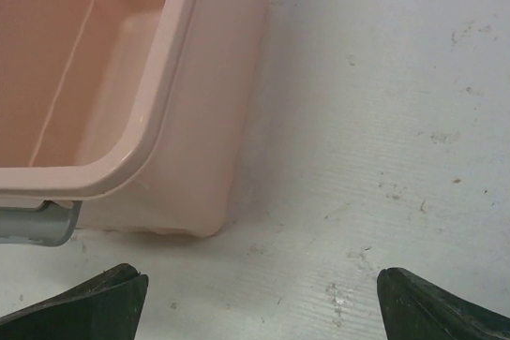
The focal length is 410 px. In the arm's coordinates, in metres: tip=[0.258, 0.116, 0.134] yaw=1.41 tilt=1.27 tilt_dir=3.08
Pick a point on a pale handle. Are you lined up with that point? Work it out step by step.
Pale handle: at (0, 221)
Going straight down, the gripper lands at: (324, 323)
Gap right in the image ≈ -0.159 m
Gap up in the image ≈ 0.047 m
Image right, in the arm's axes = (cos(yaw), sin(yaw)) = (cos(1.41), sin(1.41)) = (0.160, 0.987)
Image up, in the arm's axes = (-sin(yaw), cos(yaw)) = (-0.987, 0.160)
Move = gap right × image right + gap up × image up = -0.159 × (0.160, 0.987) + 0.047 × (-0.987, 0.160) = (-0.072, -0.149) m
New position = tip + move = (0.258, 0.116) + (-0.072, -0.149) = (0.186, -0.033) m
Distance to move = √((-0.072)² + (-0.149)²) = 0.165 m
Lined up (within 0.02 m)? 0.165 ≥ 0.02, so no
